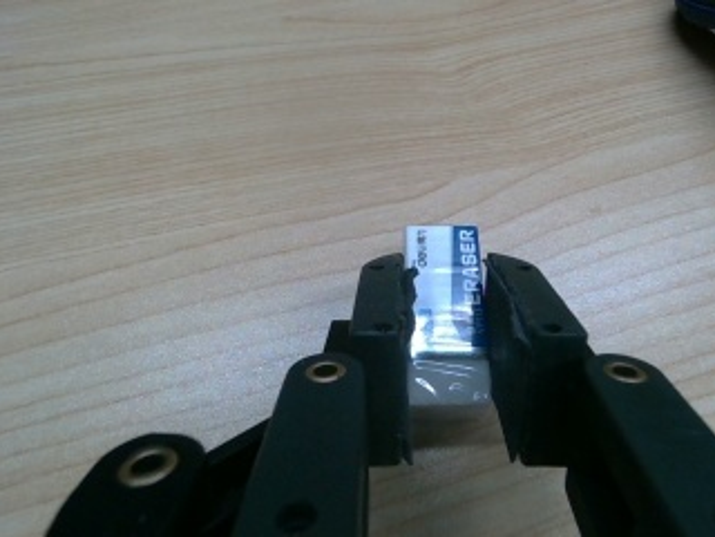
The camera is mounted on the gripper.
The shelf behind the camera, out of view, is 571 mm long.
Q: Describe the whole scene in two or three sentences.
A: A black two-fingered gripper holds a small eraser in a blue and white wrapper above or on a light wood-grain surface. The surface is mostly bare, with some light reflecting off it. Part of a dark object shows at the top right corner.
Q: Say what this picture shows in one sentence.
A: A black gripper has its two fingers on either side of a small wrapped eraser over a pale wood-grain surface.
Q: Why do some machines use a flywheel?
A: A flywheel stores rotational energy and helps keep the machine's speed steady.
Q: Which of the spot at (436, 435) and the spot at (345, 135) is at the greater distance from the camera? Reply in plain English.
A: Of the pair the spot at (436, 435) and the spot at (345, 135), the one farther out is the spot at (345, 135).
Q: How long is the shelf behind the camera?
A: 571 mm
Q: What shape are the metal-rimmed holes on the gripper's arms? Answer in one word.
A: Round
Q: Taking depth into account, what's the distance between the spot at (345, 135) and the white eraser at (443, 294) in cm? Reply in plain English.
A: The distance separating the spot at (345, 135) and the white eraser at (443, 294) is roughly 7.7 centimeters.
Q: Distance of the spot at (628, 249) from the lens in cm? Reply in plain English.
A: The spot at (628, 249) sits 12.3 centimeters from the camera.
